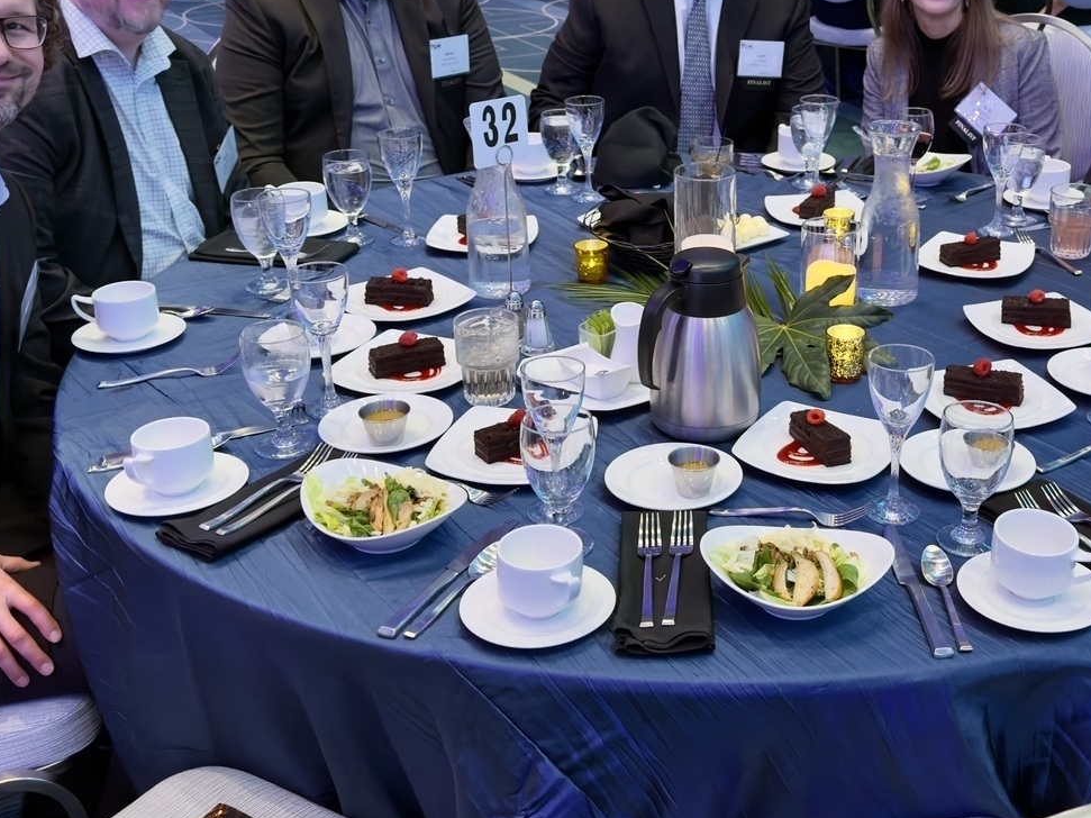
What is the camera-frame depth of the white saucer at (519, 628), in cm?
138.5
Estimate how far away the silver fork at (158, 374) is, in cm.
198.6
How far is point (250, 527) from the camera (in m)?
1.538
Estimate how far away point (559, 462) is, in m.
1.532
